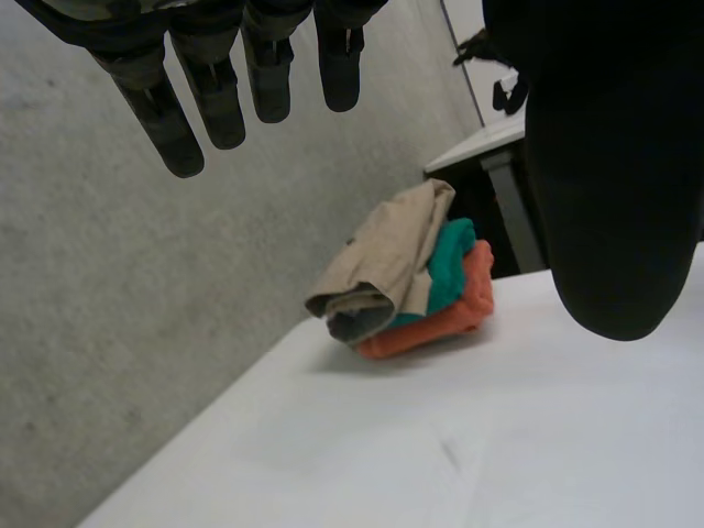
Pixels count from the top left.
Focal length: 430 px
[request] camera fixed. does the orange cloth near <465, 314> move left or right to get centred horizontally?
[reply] Left
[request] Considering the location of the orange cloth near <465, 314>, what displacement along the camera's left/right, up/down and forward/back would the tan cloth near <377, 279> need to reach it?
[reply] 11.7cm right, 4.6cm down, 3.8cm forward
